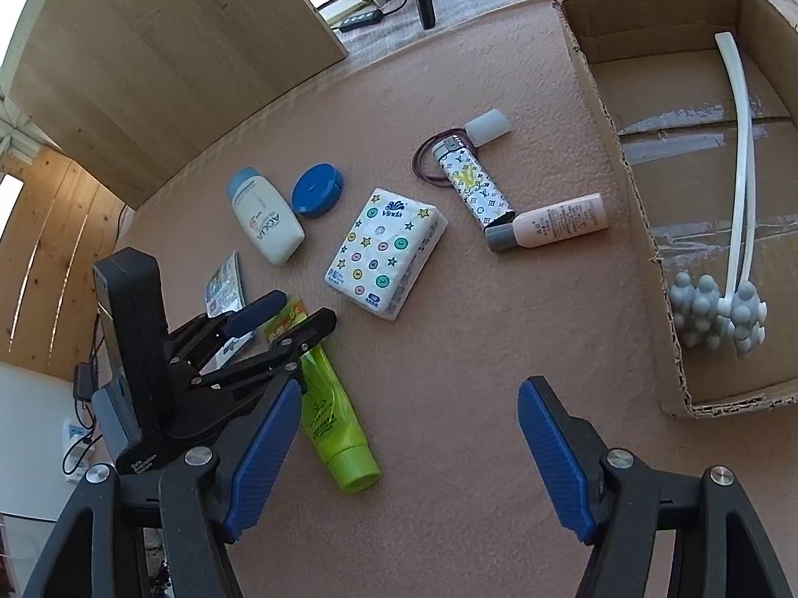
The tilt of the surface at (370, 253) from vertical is 89 degrees.
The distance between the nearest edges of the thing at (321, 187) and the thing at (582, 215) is 5.6 inches.
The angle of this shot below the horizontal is 56 degrees.
